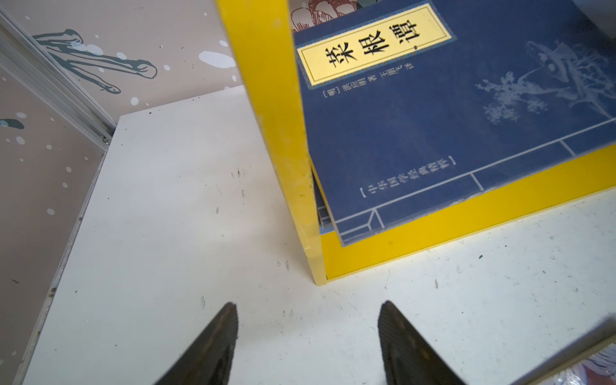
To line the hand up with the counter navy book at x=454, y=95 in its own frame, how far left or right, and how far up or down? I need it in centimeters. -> It's 9.6 cm to the right and 7.5 cm up.
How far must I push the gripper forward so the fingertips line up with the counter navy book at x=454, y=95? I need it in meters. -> 0.086 m.
